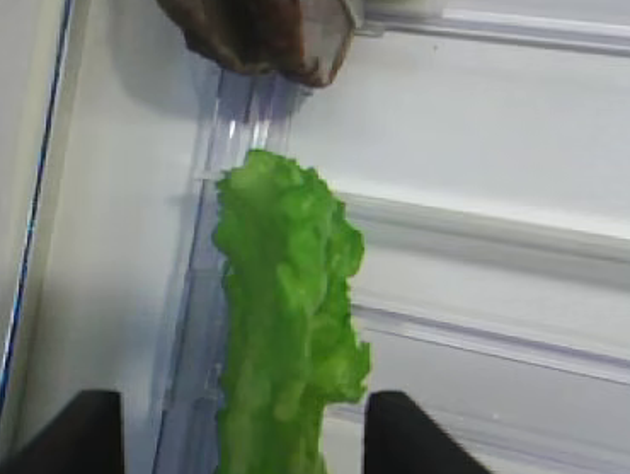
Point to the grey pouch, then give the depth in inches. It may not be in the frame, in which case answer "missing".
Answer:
missing
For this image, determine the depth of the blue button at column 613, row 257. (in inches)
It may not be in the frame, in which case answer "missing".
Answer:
missing
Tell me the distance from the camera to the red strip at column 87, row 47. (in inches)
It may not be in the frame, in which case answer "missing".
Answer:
missing
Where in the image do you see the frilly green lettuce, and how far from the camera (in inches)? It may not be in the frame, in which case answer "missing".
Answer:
column 288, row 393, 5.7 inches
